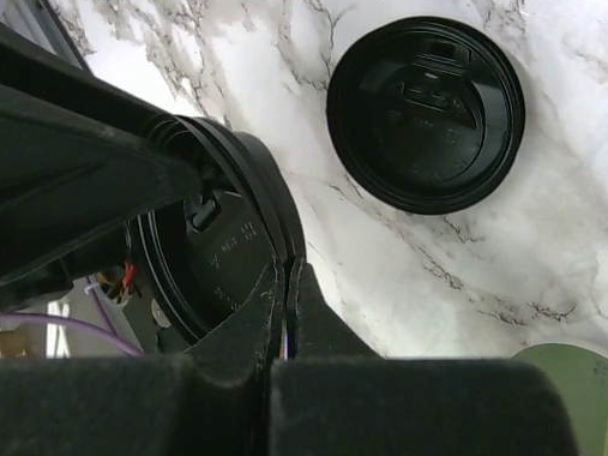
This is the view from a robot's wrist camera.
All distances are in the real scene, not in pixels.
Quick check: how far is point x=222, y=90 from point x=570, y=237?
~240 millimeters
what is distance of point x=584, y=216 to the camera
~210 millimeters
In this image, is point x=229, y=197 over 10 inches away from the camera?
no
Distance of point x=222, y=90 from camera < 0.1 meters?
no
